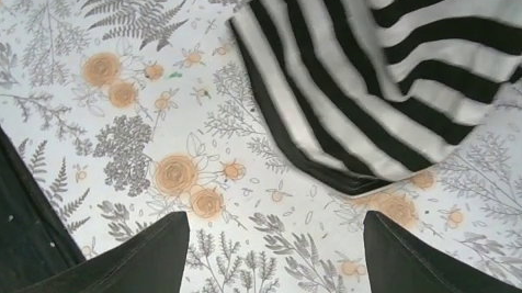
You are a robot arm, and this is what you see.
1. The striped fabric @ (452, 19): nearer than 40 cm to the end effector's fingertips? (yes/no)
Yes
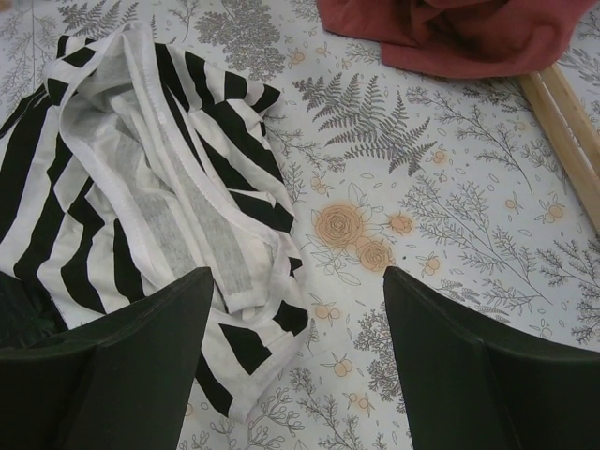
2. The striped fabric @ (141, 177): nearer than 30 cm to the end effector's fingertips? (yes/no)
Yes
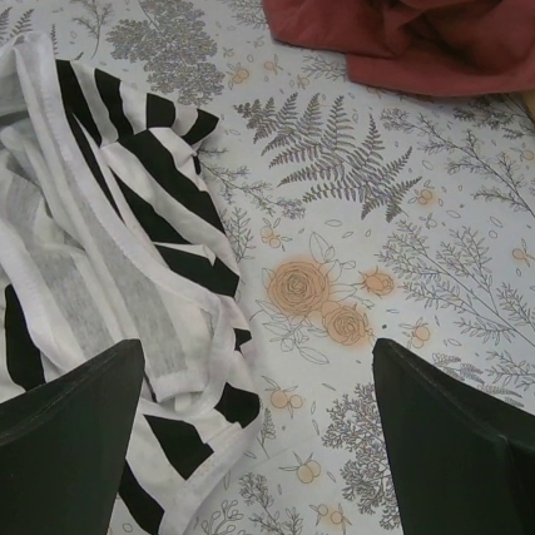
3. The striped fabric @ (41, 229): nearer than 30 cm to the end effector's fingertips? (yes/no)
Yes
